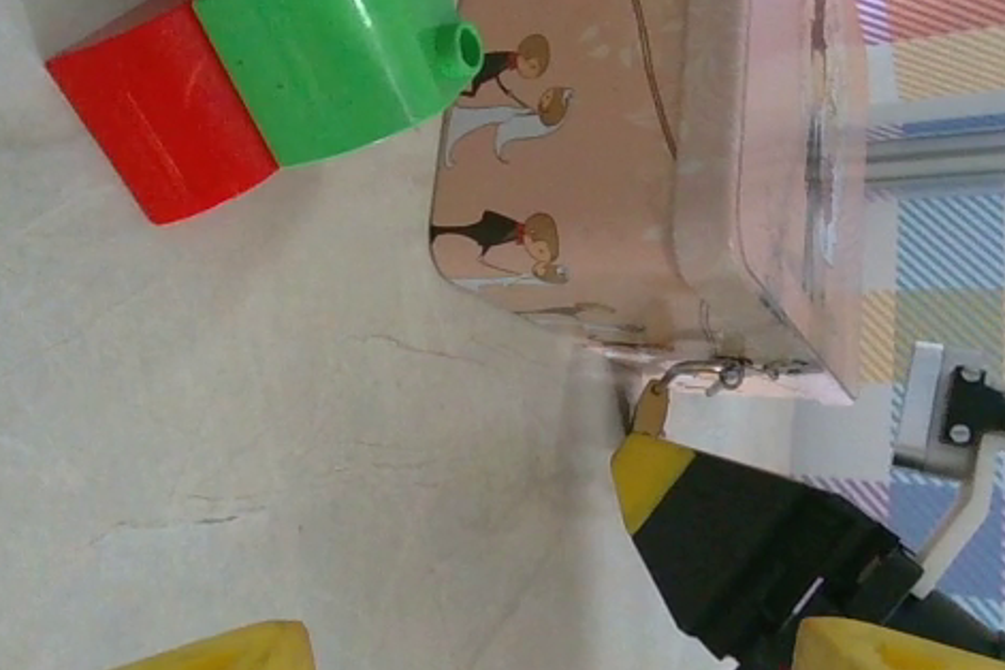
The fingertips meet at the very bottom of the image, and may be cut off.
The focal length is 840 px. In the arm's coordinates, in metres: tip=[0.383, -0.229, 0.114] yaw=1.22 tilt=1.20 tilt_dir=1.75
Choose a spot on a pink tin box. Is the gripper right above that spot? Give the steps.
Pink tin box: pixel (649, 190)
Spot straight below the gripper: (14, 585)
Gap right in the image ≈ 0.109 m
Gap up in the image ≈ 0.077 m
Image right, in the arm's axes = (cos(yaw), sin(yaw)) = (cos(1.22), sin(1.22)) = (0.344, 0.939)
Image up, in the arm's axes = (-sin(yaw), cos(yaw)) = (-0.939, 0.344)
Move = gap right × image right + gap up × image up = 0.109 × (0.344, 0.939) + 0.077 × (-0.939, 0.344) = (-0.035, 0.129) m
Target = tip + move = (0.383, -0.229) + (-0.035, 0.129) = (0.348, -0.100) m
Distance to move = √((-0.035)² + 0.129²) = 0.134 m
Lined up (within 0.02 m)? 0.134 ≥ 0.02, so no
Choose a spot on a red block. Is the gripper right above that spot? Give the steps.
Red block: pixel (146, 84)
Spot straight below the gripper: (14, 585)
Gap right in the image ≈ 0.011 m
Gap up in the image ≈ 0.082 m
Image right, in the arm's axes = (cos(yaw), sin(yaw)) = (cos(1.22), sin(1.22)) = (0.344, 0.939)
Image up, in the arm's axes = (-sin(yaw), cos(yaw)) = (-0.939, 0.344)
Move = gap right × image right + gap up × image up = 0.011 × (0.344, 0.939) + 0.082 × (-0.939, 0.344) = (-0.073, 0.039) m
Target = tip + move = (0.383, -0.229) + (-0.073, 0.039) = (0.310, -0.190) m
Distance to move = √((-0.073)² + 0.039²) = 0.083 m
Lined up (within 0.02 m)? 0.083 ≥ 0.02, so no
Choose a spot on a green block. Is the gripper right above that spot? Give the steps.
Green block: pixel (340, 41)
Spot straight below the gripper: (14, 585)
Gap right in the image ≈ 0.026 m
Gap up in the image ≈ 0.088 m
Image right, in the arm's axes = (cos(yaw), sin(yaw)) = (cos(1.22), sin(1.22)) = (0.344, 0.939)
Image up, in the arm's axes = (-sin(yaw), cos(yaw)) = (-0.939, 0.344)
Move = gap right × image right + gap up × image up = 0.026 × (0.344, 0.939) + 0.088 × (-0.939, 0.344) = (-0.074, 0.055) m
Target = tip + move = (0.383, -0.229) + (-0.074, 0.055) = (0.309, -0.174) m
Distance to move = √((-0.074)² + 0.055²) = 0.092 m
Lined up (within 0.02 m)? 0.092 ≥ 0.02, so no
